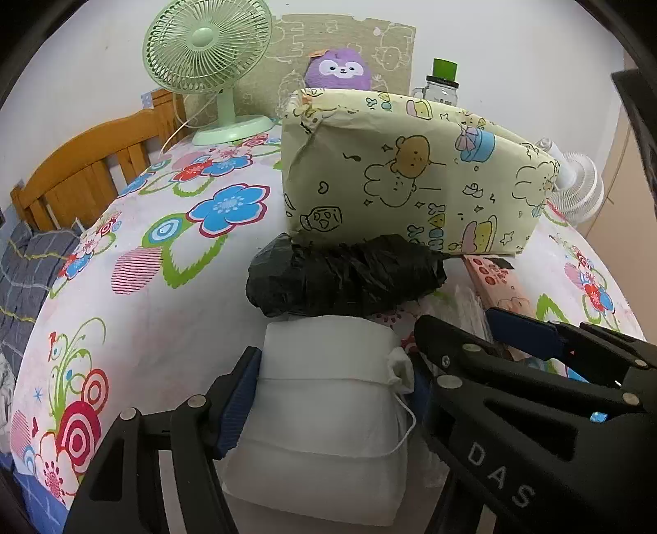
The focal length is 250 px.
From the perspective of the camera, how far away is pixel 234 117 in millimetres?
396

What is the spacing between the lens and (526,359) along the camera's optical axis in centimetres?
11.8

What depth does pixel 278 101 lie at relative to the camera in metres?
0.47

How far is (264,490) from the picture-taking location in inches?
2.80

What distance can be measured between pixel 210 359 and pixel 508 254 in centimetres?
24.6

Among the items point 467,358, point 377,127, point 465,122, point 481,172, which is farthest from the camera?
point 465,122

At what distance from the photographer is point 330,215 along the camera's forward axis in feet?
0.44

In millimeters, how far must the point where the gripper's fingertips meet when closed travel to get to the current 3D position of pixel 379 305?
36

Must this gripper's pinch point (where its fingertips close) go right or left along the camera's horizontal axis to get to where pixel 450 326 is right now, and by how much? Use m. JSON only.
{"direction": "right", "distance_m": 0.051}

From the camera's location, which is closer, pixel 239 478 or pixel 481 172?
pixel 239 478

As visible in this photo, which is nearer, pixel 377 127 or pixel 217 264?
pixel 377 127

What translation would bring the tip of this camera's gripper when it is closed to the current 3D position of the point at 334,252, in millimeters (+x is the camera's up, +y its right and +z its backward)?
(53, 2, -3)

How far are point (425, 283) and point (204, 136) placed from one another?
479 mm

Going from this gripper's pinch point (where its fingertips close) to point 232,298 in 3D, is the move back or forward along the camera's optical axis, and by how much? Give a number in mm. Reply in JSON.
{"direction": "forward", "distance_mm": 19}

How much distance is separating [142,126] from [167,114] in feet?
0.28

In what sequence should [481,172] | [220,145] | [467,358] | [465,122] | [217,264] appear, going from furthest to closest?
[220,145] > [465,122] > [217,264] > [481,172] > [467,358]

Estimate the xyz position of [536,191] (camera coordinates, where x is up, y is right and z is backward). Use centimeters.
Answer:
(6.9, 14.8, -12.7)

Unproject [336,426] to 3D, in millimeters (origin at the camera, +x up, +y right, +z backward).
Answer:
(-49, 2, -79)

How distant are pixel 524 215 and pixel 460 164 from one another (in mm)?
82

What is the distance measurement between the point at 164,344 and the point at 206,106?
1.985 feet

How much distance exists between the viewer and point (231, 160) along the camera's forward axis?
1.006 feet

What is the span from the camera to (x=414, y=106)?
205mm

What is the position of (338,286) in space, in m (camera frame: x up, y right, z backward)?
(0.000, 0.004, -0.120)

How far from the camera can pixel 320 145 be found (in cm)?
10.2

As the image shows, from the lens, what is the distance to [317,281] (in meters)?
0.11

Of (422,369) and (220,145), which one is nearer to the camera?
(422,369)
